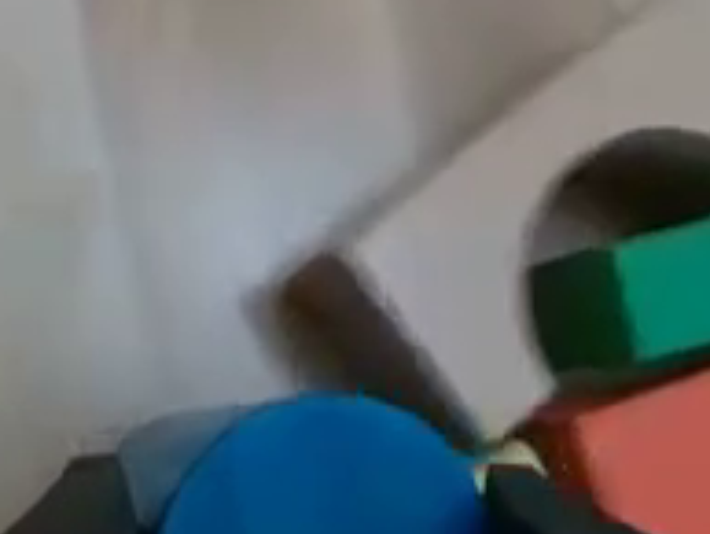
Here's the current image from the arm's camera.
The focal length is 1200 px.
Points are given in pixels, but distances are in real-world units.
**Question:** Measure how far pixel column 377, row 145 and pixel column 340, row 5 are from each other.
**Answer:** 2.1 cm

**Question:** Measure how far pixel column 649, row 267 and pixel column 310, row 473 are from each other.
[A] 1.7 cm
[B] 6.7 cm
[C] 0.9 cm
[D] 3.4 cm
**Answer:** [B] 6.7 cm

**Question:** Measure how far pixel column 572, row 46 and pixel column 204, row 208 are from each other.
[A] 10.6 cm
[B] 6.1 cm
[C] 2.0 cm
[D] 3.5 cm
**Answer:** [B] 6.1 cm

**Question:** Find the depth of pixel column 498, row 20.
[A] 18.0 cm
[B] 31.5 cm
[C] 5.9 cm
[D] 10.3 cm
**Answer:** [A] 18.0 cm

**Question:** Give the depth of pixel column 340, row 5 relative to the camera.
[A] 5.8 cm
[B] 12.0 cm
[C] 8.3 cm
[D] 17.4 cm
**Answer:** [D] 17.4 cm

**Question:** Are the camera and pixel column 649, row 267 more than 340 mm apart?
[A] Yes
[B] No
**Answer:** [B] No

